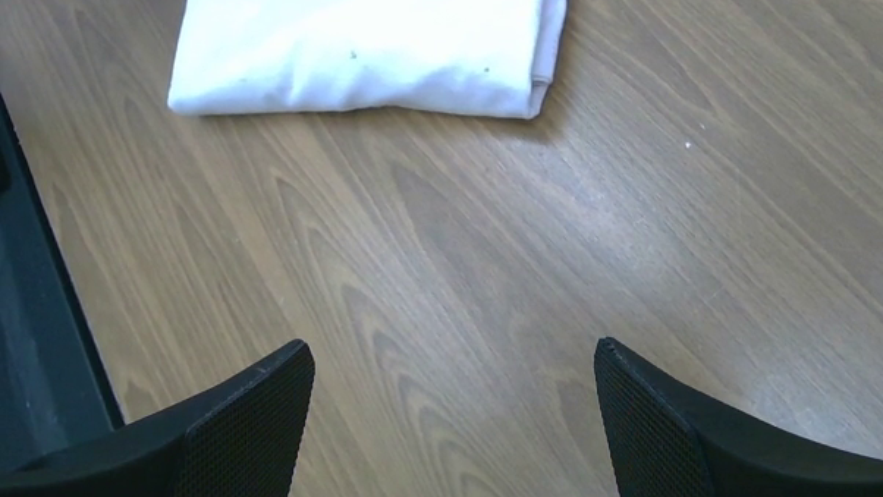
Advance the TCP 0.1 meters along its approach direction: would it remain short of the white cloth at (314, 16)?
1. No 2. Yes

2

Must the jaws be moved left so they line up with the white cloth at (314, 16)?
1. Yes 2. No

1

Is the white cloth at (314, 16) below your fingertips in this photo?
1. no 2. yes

1

